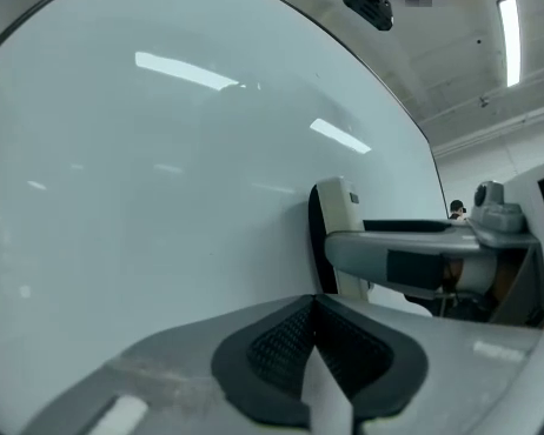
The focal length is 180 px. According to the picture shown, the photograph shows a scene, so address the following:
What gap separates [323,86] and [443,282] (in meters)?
0.297

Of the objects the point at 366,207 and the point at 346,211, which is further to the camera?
the point at 366,207

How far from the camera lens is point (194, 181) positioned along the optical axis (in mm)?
133

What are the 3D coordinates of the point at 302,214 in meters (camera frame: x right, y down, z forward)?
(0.030, -0.003, 0.176)

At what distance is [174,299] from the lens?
0.377ft

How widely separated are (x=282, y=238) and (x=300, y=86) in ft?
0.673

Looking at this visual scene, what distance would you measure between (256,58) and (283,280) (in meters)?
0.256

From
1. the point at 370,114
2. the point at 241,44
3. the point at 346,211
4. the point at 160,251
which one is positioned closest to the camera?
the point at 160,251

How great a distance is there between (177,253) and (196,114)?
0.113 meters

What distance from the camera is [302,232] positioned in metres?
0.173

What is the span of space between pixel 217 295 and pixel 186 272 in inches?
1.10

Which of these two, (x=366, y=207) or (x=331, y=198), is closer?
(x=331, y=198)

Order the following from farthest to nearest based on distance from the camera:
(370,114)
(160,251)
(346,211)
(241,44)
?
(370,114)
(241,44)
(346,211)
(160,251)

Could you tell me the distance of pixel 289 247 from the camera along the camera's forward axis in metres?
0.164

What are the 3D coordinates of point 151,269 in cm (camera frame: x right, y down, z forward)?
(-8.2, 3.6, 11.2)

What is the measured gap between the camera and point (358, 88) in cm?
29.4

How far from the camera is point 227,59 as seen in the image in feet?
0.511

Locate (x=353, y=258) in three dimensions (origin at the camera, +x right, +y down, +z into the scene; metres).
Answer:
(0.058, 0.030, 0.117)

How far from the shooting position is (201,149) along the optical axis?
13.8cm

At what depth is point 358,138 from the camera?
25.3 centimetres

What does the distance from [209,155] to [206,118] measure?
0.120ft

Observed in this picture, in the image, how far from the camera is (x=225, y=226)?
0.140m

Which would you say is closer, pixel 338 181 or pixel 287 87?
pixel 338 181
